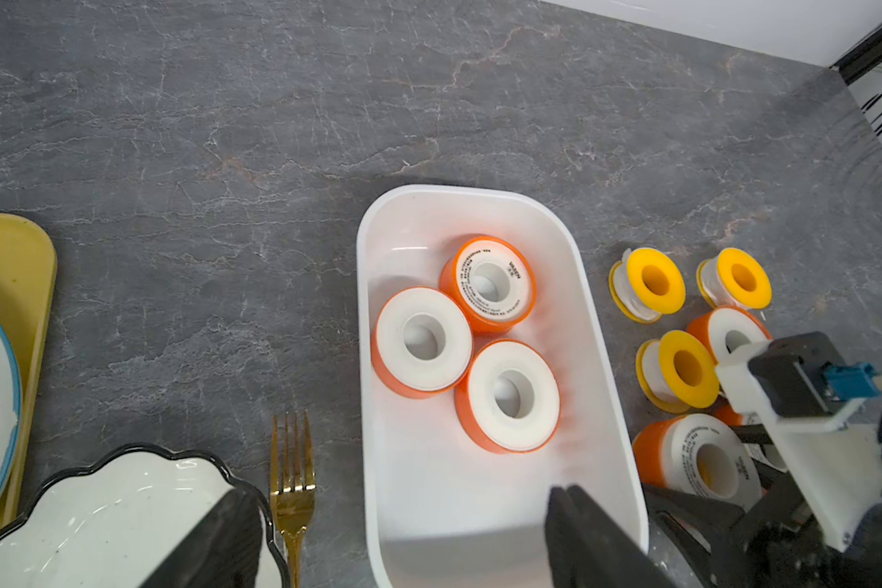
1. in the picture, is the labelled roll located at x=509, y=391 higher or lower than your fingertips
Higher
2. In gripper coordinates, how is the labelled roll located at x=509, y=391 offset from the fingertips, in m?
0.078 right, 0.140 down, 0.182 forward
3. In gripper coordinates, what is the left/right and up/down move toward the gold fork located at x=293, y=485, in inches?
2.6 left, 6.1 down
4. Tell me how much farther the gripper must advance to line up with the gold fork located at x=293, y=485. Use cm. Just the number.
12.1
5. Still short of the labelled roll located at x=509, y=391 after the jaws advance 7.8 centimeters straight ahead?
Yep
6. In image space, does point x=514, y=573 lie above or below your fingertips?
Below
